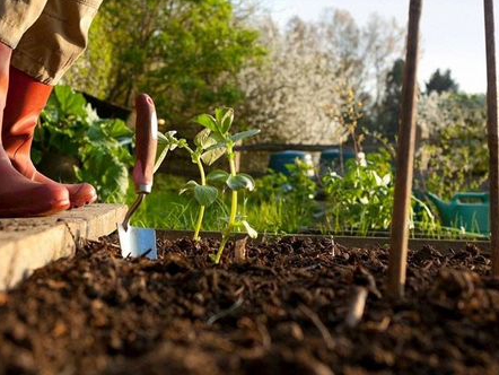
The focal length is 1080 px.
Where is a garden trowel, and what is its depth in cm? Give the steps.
Pixel: (141, 181)
Edges: (134, 258), (147, 95)
Apparent size = sqrt((147 - 134)^2 + (258 - 95)^2) = 164 px
Actual size: about 24.1 cm
Distance from the camera = focal length * actual size / apparent size = 1080 * 24.1 / 164 = 158.7 cm
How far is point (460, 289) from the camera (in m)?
1.356
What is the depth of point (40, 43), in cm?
182.1
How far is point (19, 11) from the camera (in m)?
1.653
